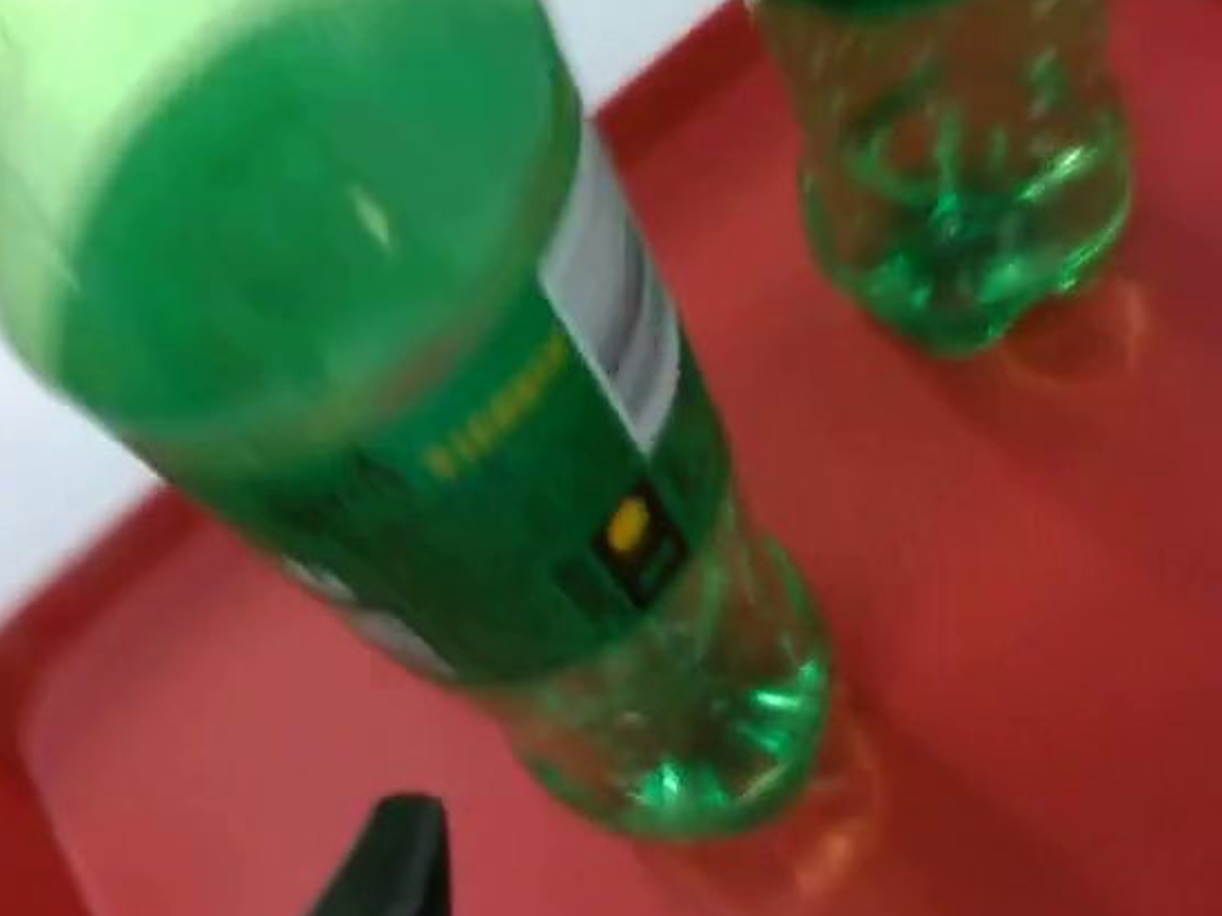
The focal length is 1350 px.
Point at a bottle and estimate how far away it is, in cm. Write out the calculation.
Position in the image: (968, 171)
Endpoints: (806, 153), (1124, 132)
Size in the image = √((1124 − 806)² + (153 − 132)²) = 319 px
Actual size ≈ 5.7 cm
Depth = focal length × actual size ÷ size in the image = 1350 × 5.7 ÷ 319 = 24.1 cm
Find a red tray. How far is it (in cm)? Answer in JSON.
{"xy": [165, 752], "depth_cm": 32.1}
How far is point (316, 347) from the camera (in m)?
0.13
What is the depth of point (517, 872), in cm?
27.4
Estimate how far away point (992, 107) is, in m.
0.23
